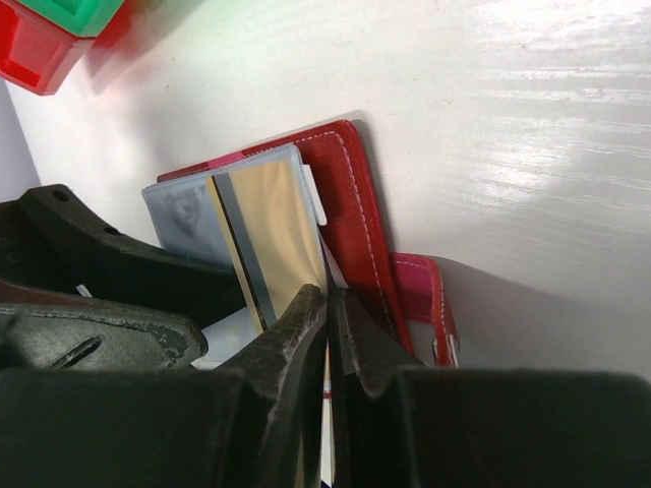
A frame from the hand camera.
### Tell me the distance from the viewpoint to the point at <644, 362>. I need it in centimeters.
9.0

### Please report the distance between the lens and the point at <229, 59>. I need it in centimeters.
16.7

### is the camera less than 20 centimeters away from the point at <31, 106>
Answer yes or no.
No

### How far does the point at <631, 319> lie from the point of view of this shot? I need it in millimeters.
89

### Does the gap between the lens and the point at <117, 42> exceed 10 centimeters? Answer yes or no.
Yes

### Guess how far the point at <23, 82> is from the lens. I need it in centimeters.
25.9

